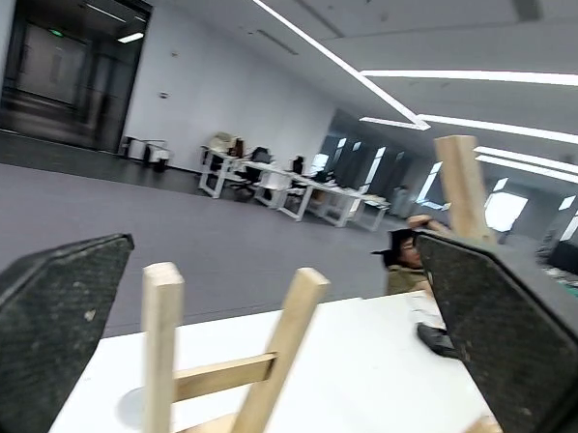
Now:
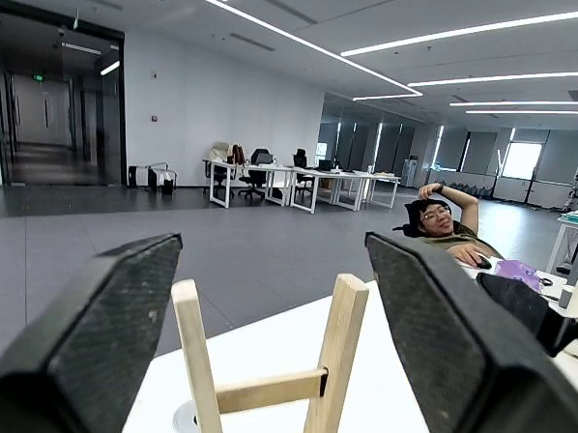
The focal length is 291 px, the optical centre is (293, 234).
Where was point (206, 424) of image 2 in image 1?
[155, 417]
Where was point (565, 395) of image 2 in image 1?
on the gripper
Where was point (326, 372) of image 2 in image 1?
moved
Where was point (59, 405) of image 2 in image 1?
on the gripper
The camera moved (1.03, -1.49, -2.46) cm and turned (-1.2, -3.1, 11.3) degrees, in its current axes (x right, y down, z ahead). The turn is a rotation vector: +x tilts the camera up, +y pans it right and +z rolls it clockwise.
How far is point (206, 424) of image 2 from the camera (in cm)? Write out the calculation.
Same point in image 1: (155, 417)
Lens distortion: small
Corrected for the turn = (155, 417) rotated by (1.2, 3.1, -11.3) degrees = (212, 426)
Shift in x = 212 − 206 = 6 px, too small to triangulate
Depth ≈ 18.8 cm
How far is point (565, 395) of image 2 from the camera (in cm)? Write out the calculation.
Same point in image 1: it moves with the camera, so can't triangulate
Depth ≈ 4.8 cm
